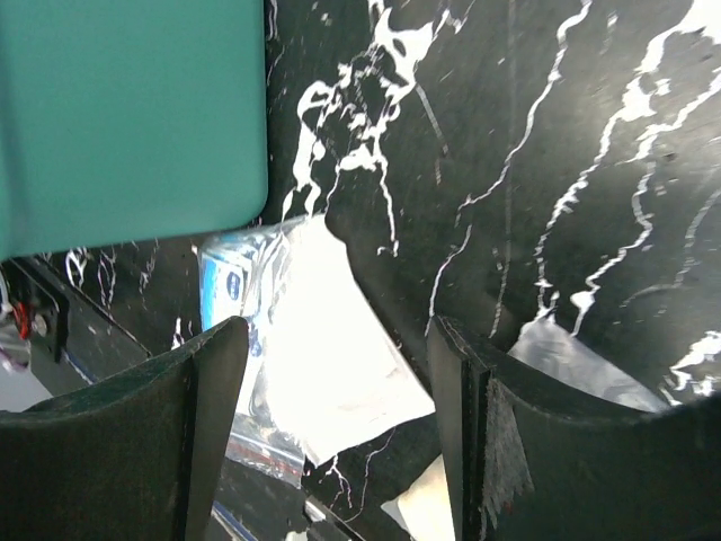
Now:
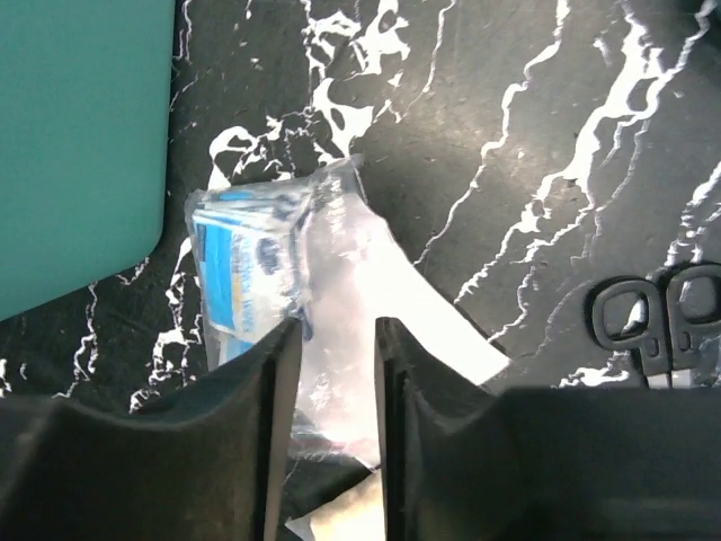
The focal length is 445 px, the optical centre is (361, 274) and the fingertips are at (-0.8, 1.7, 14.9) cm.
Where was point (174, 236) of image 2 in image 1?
[277, 195]
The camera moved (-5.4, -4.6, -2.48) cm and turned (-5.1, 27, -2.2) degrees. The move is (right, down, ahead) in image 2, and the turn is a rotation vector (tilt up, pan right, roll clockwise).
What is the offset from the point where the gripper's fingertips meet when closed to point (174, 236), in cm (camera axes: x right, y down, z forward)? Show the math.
Match in image 1: (277, 195)
Lens distortion: small
Without the rotation = (277, 195) rotated by (5.1, -27, 2.2) degrees = (17, 119)
Parallax in x = 17 - 174 = -157 px
Pixels from centre = 17 - 361 = -344 px
Depth = (focal length · move right - pixels from centre · move ahead) / parallax = (445 · (-5.4) - (-344) · (-2.48)) / (-157) = (-2403 - 853.12) / (-157) = -3256.12 / (-157) = 20.7 cm
Right of the camera = (x - centre x) · depth / focal length = (174 - 361) · 20.7 / 445 = -8.7 cm
Down from the camera = (y - centre y) · depth / focal length = (236 - 274) · 20.7 / 445 = -1.8 cm
From the fingertips = (right, down, depth) - fingertips = (-8.7, -1.8, 20.7) - (-0.8, 1.7, 14.9) = (-7.9, -3.5, 5.8) cm
Between the fingers? no
